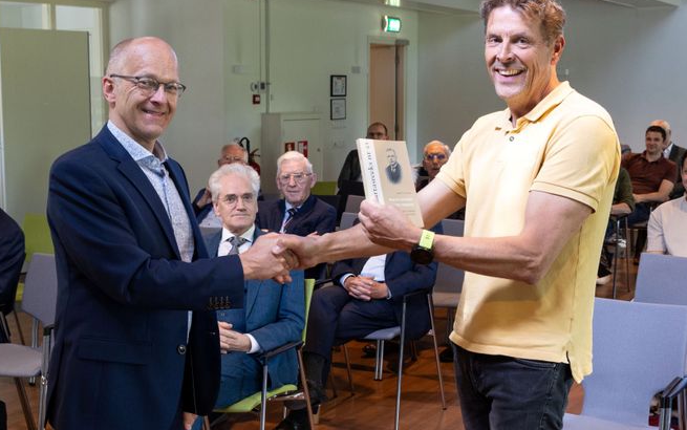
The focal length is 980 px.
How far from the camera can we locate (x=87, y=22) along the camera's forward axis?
984 centimetres

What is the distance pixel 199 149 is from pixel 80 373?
7799 mm

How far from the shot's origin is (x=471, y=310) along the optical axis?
2281 millimetres

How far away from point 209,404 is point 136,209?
0.58 m

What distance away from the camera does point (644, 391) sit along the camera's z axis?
12.2 ft

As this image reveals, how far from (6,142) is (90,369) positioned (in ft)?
23.5

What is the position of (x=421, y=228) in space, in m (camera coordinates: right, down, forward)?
(0.18, 0.03, 2.28)

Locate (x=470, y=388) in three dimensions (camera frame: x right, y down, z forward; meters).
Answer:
(0.30, 0.41, 2.31)

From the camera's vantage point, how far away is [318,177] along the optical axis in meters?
11.6

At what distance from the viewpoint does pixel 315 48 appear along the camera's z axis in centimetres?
1162

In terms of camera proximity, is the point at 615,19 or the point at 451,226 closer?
the point at 451,226

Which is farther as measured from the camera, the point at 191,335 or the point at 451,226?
the point at 451,226

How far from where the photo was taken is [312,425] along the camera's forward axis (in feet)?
14.3

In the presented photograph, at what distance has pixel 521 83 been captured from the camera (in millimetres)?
2180

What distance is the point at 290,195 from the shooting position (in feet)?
19.0

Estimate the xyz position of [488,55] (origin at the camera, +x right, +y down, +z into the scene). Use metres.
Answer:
(0.32, -0.36, 2.19)

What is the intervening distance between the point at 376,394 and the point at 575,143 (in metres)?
3.81

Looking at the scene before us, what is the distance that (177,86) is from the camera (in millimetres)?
2415

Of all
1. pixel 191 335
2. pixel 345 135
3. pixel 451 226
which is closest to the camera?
pixel 191 335

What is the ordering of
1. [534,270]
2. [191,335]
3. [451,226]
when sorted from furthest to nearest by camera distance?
[451,226], [191,335], [534,270]

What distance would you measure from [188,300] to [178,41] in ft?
26.6

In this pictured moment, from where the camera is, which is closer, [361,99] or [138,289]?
[138,289]

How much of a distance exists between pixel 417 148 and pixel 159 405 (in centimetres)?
1279
